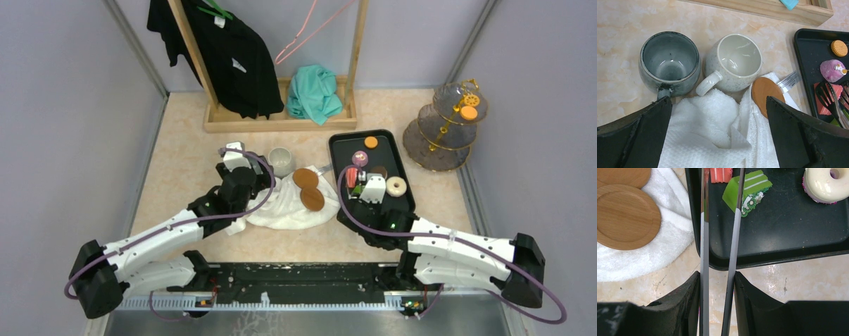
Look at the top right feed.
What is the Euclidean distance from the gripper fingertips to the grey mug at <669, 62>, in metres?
about 0.188 metres

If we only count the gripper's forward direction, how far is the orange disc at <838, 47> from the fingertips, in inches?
about 10.4 inches

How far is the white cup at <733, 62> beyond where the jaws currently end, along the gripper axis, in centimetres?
about 15.9 centimetres

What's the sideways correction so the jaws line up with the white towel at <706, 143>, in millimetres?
left 14 millimetres

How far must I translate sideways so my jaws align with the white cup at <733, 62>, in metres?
right 0.030 metres

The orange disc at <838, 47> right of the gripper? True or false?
true

